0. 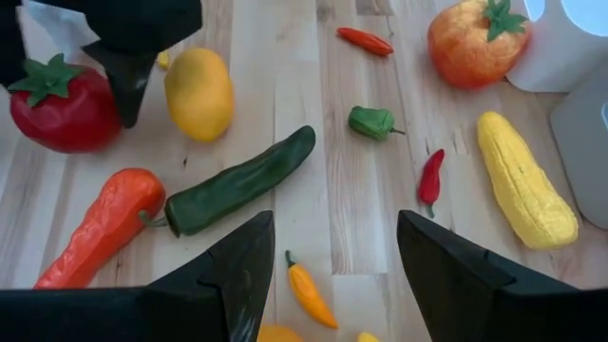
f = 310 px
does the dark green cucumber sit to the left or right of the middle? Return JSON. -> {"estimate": "left"}
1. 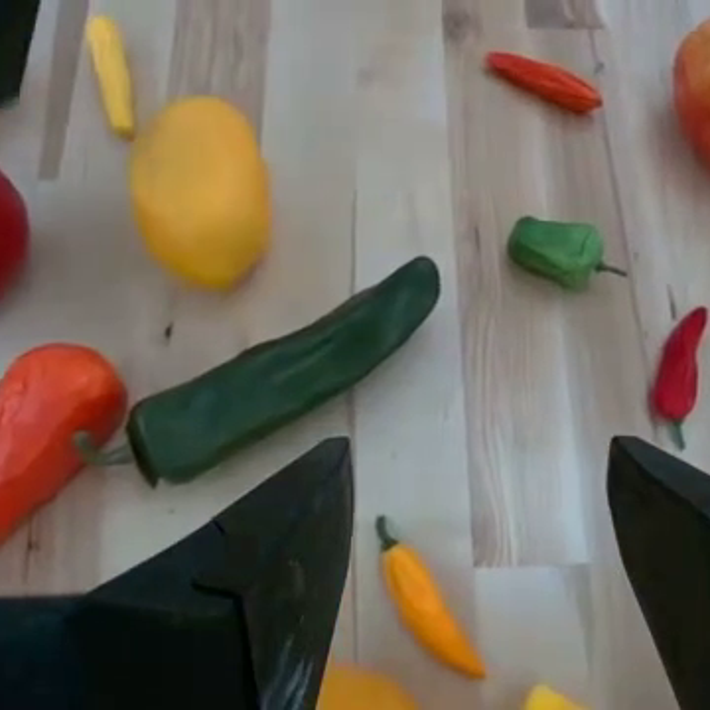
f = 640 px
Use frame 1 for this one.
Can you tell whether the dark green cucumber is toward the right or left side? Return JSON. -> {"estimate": "left"}
